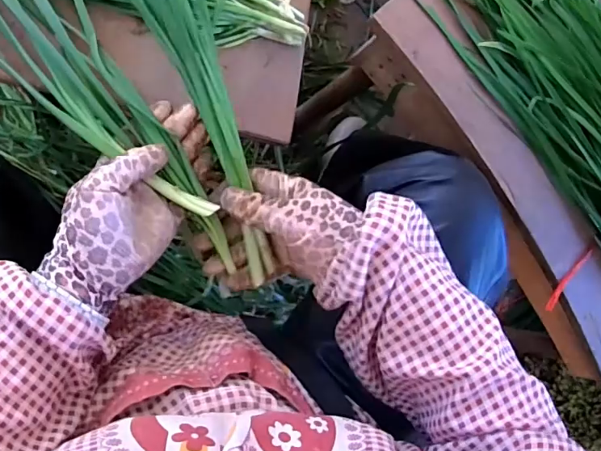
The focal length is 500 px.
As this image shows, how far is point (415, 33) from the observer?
45.2cm

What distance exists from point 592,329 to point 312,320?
0.364 meters

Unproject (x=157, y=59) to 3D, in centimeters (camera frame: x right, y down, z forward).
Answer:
(-12.7, -15.1, 41.8)

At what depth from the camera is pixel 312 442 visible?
0.288m

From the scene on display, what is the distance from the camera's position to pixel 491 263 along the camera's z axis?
43.0cm

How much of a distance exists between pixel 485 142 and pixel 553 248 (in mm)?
146

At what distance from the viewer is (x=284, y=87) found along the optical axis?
45.8 centimetres

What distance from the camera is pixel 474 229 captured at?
0.409 meters

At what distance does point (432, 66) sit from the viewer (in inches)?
18.01

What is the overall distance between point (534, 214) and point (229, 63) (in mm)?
349

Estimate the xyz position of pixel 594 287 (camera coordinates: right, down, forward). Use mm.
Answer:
(362, 83, 523)

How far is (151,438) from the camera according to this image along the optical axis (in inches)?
10.19

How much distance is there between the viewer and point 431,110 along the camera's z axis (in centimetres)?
49.1

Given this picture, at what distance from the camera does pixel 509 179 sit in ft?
1.574

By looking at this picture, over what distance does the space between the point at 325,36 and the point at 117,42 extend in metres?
0.544

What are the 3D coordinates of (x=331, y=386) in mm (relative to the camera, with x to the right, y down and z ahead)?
(31, 134, 402)
